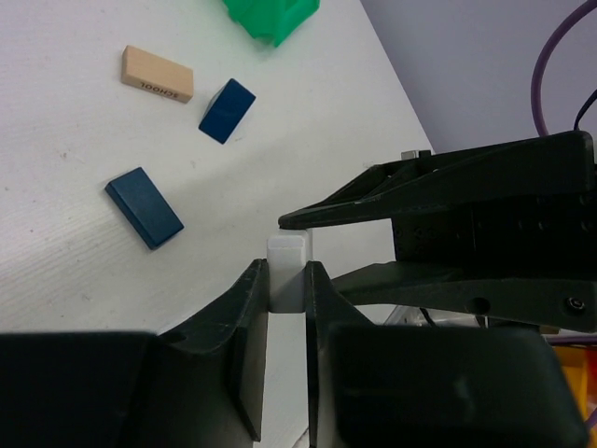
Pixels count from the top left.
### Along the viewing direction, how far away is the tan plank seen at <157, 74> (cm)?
32.2 centimetres.

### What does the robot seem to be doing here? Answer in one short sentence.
Two grippers are holding the same small white block, perhaps passing it from one to the other.

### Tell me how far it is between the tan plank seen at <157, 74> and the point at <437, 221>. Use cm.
27.3 centimetres.

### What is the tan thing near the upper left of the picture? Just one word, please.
block

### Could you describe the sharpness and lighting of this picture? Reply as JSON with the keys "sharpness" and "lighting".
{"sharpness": "mostly clear, with the nearest gripper parts a bit soft", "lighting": "soft and fairly even"}

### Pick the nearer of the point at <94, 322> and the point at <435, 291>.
The point at <435, 291>.

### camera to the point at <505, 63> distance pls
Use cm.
60.4 centimetres.

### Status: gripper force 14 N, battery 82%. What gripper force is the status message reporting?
14 N

